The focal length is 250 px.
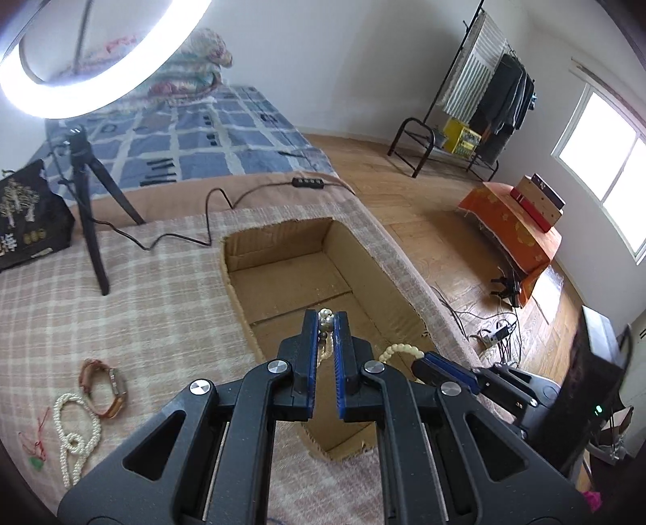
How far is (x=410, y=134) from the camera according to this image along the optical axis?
1621mm

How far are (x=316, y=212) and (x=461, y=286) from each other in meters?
0.86

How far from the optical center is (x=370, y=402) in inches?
2.58

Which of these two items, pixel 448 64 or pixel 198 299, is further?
pixel 448 64

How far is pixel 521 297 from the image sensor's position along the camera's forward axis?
3.492 feet

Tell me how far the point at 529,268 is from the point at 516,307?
0.927 ft

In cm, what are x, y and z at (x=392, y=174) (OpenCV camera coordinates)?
(46.1, -53.6, 156.4)

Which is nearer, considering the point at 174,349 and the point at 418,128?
the point at 174,349

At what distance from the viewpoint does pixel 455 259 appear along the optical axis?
111.3cm

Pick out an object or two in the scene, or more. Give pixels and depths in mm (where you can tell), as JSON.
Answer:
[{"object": "pearl strand", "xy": [325, 343]}, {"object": "bracelet", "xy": [398, 349]}, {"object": "open cardboard box", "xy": [282, 259], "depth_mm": 343}]

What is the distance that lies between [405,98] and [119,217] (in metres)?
2.10

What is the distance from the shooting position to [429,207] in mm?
1415

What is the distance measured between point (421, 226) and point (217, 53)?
47.50 inches

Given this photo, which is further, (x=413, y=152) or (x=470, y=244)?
(x=413, y=152)

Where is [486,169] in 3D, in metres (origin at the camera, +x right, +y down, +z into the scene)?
(1.942, -1.016, 2.387)

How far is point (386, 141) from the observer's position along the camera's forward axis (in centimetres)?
198.9

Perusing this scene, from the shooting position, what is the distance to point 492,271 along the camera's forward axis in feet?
3.85

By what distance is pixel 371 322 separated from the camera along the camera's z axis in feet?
1.04
